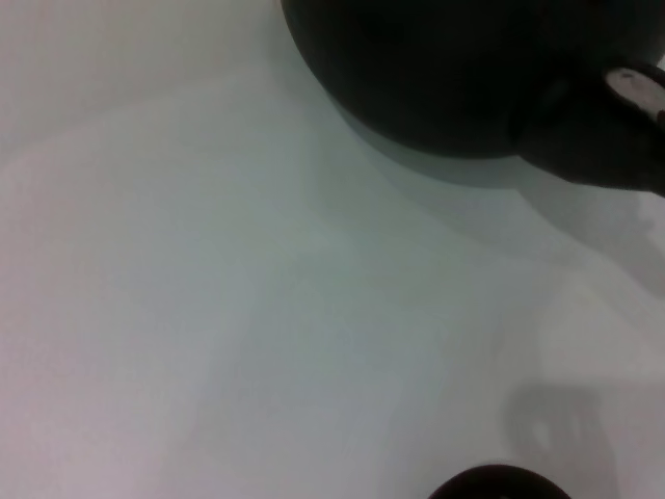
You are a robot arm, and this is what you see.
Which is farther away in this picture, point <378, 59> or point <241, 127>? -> point <241, 127>
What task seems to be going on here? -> Unclear; perhaps handling a dark rounded object
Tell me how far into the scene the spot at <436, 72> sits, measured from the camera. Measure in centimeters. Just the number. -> 17.3
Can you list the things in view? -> Large dark rounded object, dark curved shape at bottom, pale surface, shadows
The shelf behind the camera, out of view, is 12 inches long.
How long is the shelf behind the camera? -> 12 inches
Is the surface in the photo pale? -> Yes, it is.
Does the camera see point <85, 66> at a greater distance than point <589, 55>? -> yes
